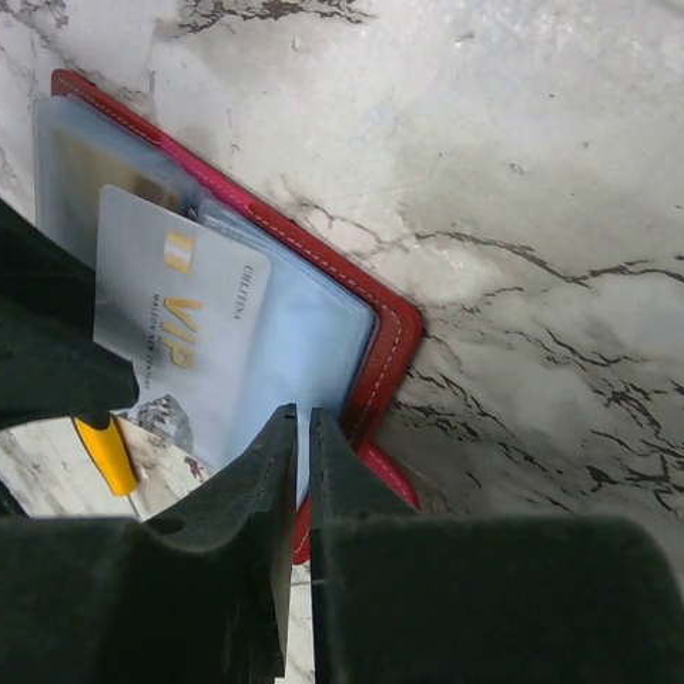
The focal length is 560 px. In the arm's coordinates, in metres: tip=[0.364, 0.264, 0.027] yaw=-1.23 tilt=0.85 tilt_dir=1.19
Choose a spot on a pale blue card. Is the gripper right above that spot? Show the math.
Pale blue card: at (174, 321)
Going straight down, the gripper lands at: (315, 414)
Gap right in the picture: about -0.048 m
Gap up in the picture: about 0.019 m
Picture right, in the arm's axes = (cos(yaw), sin(yaw)) = (cos(-1.23), sin(-1.23)) = (0.334, -0.942)
Picture up, in the arm's axes = (-sin(yaw), cos(yaw)) = (0.942, 0.334)
Move = gap right * picture right + gap up * picture up = -0.048 * (0.334, -0.942) + 0.019 * (0.942, 0.334) = (0.002, 0.052) m
Goal = tip + move = (0.364, 0.264) + (0.002, 0.052) = (0.366, 0.316) m
Length of the move = sqrt(0.002^2 + 0.052^2) = 0.052 m
Lined up (within 0.02 m)? 0.052 >= 0.02, so no
